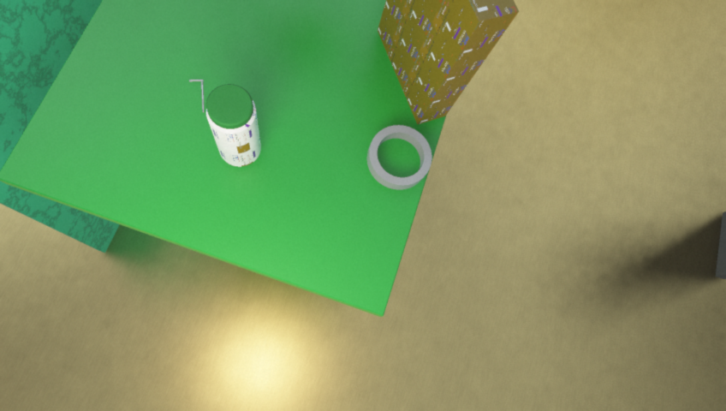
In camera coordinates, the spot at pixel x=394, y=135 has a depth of 0.809 m.
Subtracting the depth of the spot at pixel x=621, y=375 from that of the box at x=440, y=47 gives -1.026 m.
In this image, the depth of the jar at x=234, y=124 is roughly 0.627 m.
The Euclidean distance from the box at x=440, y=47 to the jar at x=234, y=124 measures 0.291 m.
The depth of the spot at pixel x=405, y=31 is 0.760 m.
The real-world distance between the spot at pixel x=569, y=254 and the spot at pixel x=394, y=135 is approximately 1.228 m.
